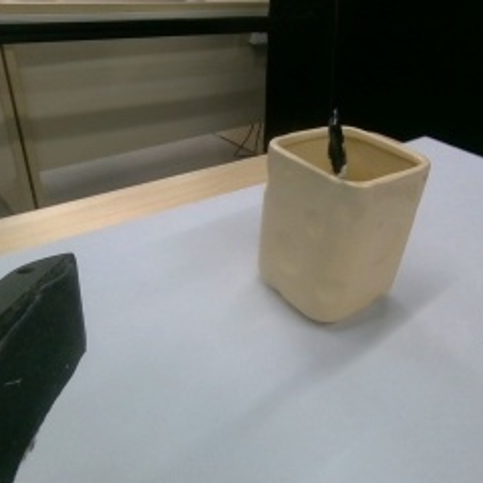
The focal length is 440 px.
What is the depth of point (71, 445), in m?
0.214
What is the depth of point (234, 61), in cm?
172.9
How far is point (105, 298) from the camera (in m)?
0.304
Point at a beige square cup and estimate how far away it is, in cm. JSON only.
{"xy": [339, 218], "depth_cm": 24.6}
